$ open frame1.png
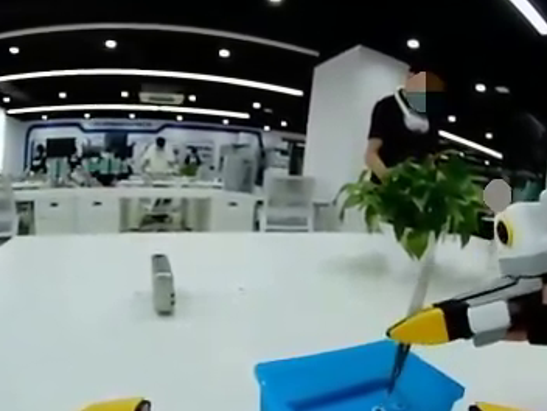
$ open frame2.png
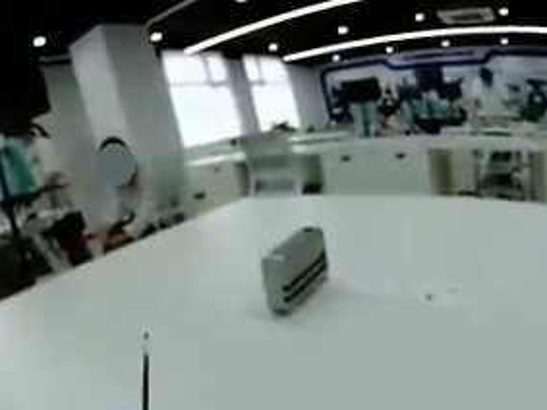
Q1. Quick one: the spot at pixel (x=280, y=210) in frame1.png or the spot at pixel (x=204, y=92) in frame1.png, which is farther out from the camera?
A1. The spot at pixel (x=204, y=92) in frame1.png.

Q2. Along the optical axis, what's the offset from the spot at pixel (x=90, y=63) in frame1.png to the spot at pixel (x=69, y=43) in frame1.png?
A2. About -0.70 m.

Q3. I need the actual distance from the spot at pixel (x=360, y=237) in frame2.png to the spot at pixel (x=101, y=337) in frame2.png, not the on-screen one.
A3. About 0.46 m.

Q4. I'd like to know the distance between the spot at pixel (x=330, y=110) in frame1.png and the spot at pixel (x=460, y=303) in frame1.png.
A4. About 3.60 m.

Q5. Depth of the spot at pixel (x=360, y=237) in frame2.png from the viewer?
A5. About 0.71 m.

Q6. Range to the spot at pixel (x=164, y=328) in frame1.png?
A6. About 0.44 m.

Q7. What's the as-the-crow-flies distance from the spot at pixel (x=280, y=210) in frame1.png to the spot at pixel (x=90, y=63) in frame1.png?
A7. About 3.70 m.

